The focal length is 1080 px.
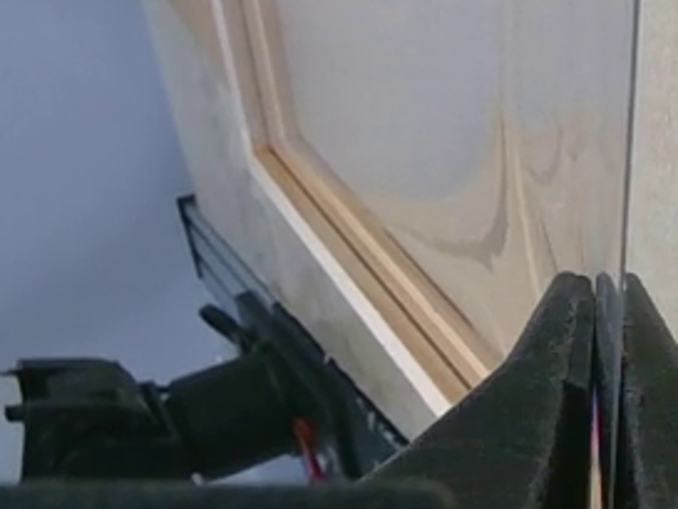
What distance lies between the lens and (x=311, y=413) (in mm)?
598

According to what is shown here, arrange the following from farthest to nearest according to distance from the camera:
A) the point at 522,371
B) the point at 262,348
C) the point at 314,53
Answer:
the point at 262,348 → the point at 314,53 → the point at 522,371

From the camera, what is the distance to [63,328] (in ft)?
3.00

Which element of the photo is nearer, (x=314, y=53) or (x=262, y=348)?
(x=314, y=53)

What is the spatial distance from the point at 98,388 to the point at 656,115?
18.13 inches

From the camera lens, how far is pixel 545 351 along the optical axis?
109mm

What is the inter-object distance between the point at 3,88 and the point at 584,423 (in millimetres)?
801

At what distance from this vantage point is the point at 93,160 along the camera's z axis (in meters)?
0.88

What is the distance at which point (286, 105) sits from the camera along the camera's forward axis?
1.559 ft

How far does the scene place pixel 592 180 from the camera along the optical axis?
0.24m

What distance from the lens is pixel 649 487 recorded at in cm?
7.4

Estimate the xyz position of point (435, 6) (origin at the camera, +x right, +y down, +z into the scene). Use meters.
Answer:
(0.026, -0.068, 0.294)

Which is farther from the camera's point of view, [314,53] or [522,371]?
[314,53]

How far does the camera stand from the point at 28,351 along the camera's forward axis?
2.980ft

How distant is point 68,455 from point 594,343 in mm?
521

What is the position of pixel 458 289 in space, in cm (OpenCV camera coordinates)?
(3.8, 1.1, 34.5)

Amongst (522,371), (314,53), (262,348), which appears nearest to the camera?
(522,371)

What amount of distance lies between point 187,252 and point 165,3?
255 millimetres

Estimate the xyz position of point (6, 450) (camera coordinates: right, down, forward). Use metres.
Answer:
(-0.157, 0.095, 0.593)

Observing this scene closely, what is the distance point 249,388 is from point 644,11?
46.4 cm

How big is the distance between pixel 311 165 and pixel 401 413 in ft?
0.37

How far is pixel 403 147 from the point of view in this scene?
1.161 feet
